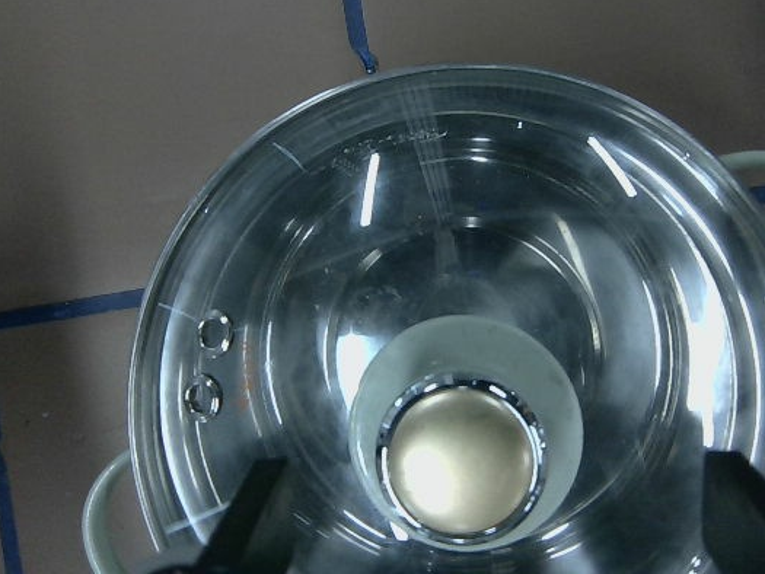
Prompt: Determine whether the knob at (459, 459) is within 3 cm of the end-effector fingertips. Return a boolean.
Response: true

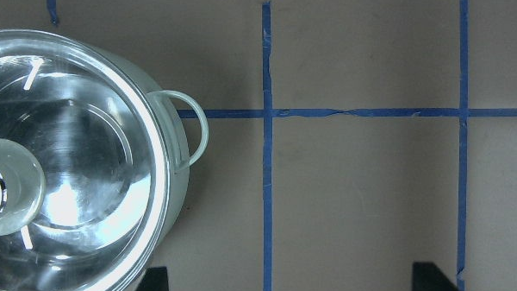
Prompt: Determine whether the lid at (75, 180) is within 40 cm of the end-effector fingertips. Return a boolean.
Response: true

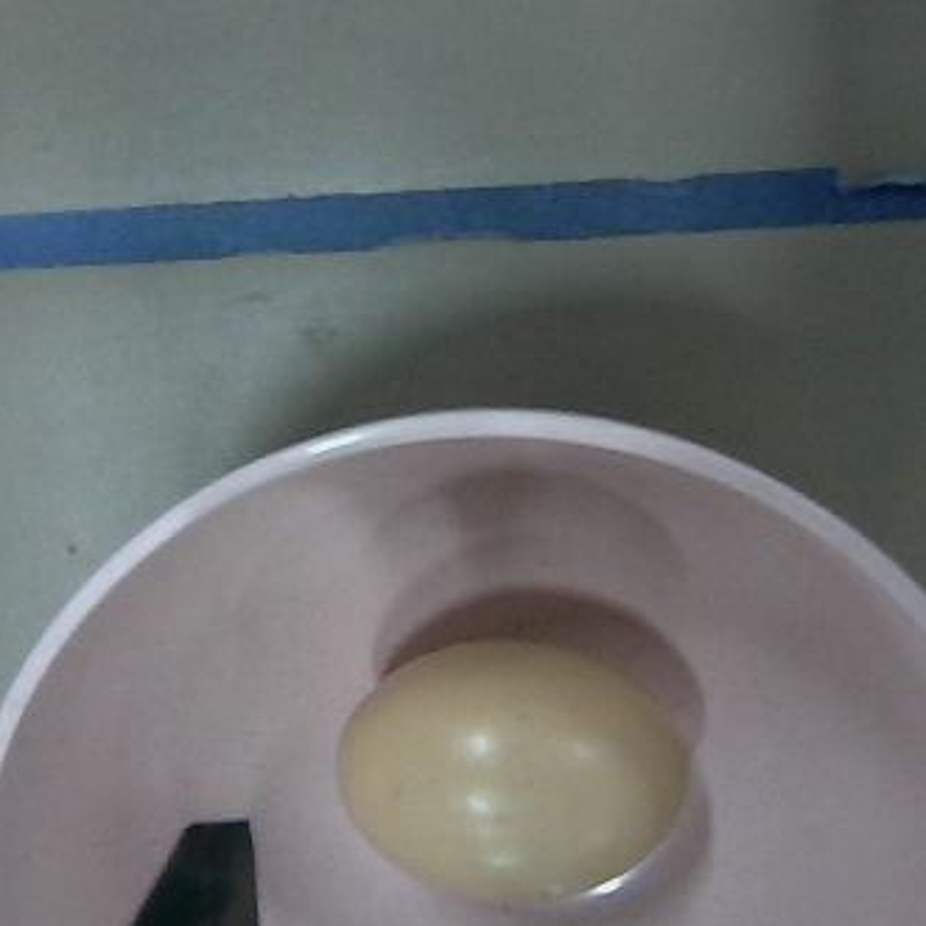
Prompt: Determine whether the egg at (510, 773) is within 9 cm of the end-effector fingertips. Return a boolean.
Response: true

